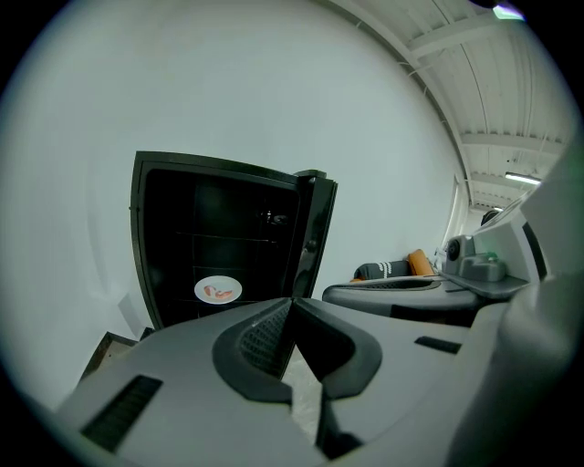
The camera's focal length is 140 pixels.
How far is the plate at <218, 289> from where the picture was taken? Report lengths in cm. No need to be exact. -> Maybe 42 cm.
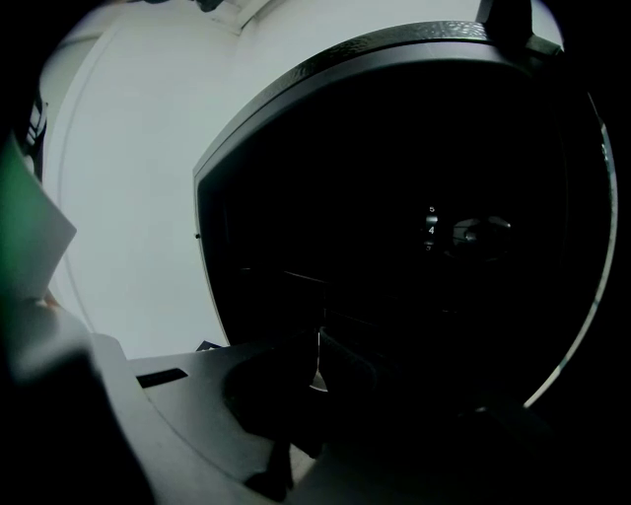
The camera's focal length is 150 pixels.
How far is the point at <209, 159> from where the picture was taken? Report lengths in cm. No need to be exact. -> Maybe 13 cm.
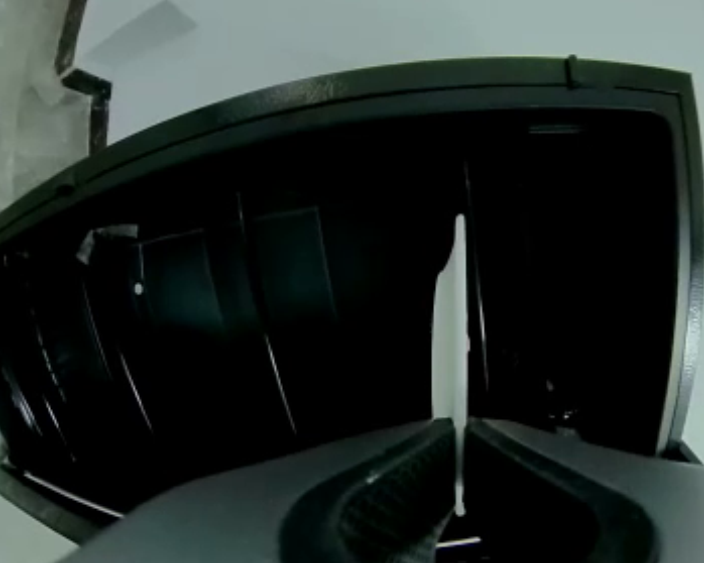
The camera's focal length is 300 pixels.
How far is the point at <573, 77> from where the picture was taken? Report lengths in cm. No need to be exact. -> Maybe 13 cm.
